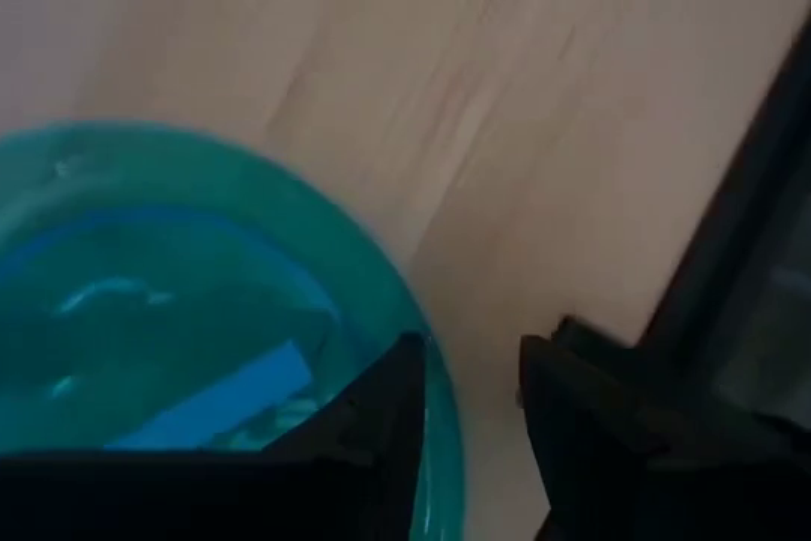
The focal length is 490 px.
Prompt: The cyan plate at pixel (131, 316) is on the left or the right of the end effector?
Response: left

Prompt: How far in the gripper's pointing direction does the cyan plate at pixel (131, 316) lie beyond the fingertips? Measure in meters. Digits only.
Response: 0.010

